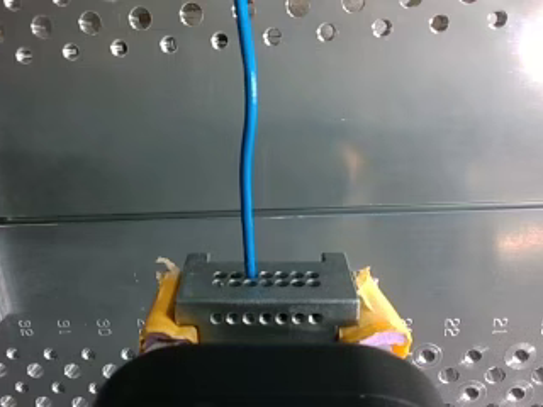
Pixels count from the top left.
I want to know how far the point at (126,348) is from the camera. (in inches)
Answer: I'd estimate 9.6 in.
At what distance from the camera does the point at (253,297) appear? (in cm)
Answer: Looks like 11.2 cm.
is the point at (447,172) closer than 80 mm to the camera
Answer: no
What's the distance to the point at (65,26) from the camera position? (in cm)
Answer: Its depth is about 19.9 cm.
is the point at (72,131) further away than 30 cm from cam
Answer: no
